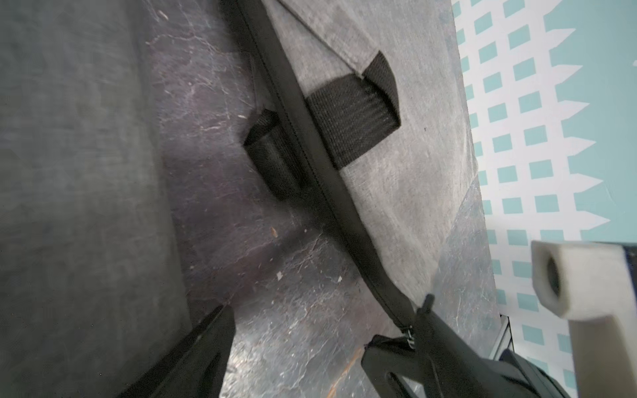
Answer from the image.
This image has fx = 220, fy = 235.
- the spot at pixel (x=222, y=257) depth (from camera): 12 cm
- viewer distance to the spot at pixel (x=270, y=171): 12 cm
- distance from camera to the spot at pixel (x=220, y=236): 12 cm
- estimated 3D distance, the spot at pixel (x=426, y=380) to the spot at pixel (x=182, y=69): 17 cm
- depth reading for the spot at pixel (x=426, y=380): 9 cm
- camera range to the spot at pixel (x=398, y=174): 16 cm
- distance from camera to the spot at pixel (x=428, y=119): 23 cm
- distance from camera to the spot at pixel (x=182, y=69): 11 cm
